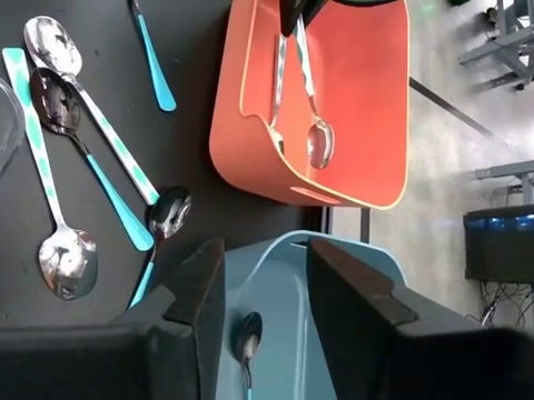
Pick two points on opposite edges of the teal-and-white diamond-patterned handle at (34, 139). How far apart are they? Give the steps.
Real size ≈ 14.2 cm
Endpoints: (12, 48), (55, 222)
Size in pixels = √((55 - 12)² + (222 - 48)²) = 179 px
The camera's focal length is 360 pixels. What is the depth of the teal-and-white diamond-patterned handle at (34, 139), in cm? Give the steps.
Depth = focal length × real size / size in pixels = 360 × 14.2 / 179 = 28.6 cm
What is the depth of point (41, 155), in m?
0.285
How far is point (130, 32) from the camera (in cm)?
34.7
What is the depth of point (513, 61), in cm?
297.0
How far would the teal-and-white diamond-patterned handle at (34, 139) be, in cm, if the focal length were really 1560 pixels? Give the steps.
Depth = focal length × real size / size in pixels = 1560 × 14.2 / 179 = 123.8 cm
